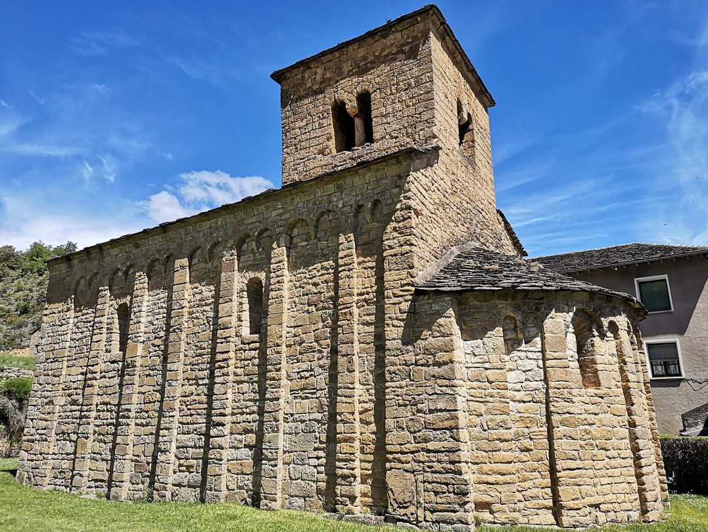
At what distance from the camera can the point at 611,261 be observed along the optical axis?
59.1 feet

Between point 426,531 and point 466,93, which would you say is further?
point 466,93

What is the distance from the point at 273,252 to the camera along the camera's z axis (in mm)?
10376

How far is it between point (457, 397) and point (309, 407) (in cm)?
285

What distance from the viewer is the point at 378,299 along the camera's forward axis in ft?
28.6

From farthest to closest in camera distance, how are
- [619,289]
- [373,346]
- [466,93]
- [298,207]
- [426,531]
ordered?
[619,289]
[466,93]
[298,207]
[373,346]
[426,531]

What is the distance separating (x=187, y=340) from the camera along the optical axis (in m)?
11.3

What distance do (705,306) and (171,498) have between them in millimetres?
17156

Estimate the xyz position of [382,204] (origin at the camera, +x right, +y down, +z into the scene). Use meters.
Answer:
(0.52, -1.12, 9.13)

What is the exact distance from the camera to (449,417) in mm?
7546

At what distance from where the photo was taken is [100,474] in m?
11.8

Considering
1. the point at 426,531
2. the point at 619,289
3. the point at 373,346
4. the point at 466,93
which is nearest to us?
the point at 426,531

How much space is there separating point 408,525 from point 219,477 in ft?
13.5

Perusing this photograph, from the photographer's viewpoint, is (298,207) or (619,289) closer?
(298,207)

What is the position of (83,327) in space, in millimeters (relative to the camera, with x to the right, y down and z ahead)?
(-7559, 1714, 13959)

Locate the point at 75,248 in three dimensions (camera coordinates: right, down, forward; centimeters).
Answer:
(-3195, -200, 5734)

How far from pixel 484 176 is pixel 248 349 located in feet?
23.9

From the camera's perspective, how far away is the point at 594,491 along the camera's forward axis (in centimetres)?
743

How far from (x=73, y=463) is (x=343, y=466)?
8.24 metres

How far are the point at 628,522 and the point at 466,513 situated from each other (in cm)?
262

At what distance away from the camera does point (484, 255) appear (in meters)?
9.79

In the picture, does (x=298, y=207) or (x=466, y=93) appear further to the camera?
(x=466, y=93)

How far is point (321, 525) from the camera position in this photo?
25.0 ft
